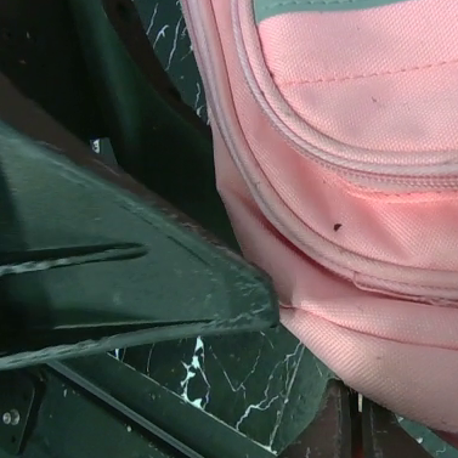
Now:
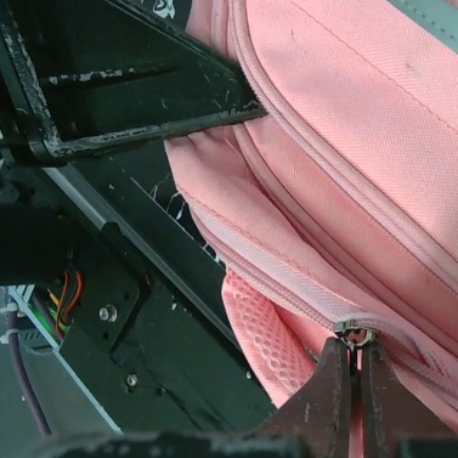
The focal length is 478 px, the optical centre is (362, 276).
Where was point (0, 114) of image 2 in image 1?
out of view
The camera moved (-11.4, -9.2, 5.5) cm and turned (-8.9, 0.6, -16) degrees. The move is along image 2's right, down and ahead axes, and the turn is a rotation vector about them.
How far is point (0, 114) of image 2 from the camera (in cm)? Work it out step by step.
Same point in image 1: out of view, so can't triangulate
Depth by eye ≈ 15.2 cm
